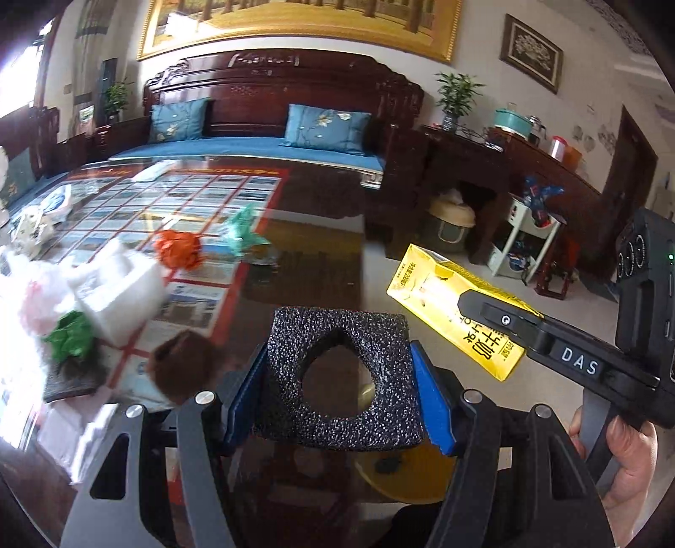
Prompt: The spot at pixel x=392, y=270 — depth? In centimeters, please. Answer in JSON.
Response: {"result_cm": 129.6}

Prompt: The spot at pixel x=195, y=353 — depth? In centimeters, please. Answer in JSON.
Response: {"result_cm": 17.6}

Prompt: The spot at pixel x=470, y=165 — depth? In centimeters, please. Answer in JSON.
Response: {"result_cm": 116.8}

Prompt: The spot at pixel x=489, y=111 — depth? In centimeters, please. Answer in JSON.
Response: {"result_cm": 129.2}

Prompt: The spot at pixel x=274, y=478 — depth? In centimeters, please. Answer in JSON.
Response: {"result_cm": 13.2}

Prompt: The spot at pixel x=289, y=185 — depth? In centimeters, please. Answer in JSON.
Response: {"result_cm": 56.2}

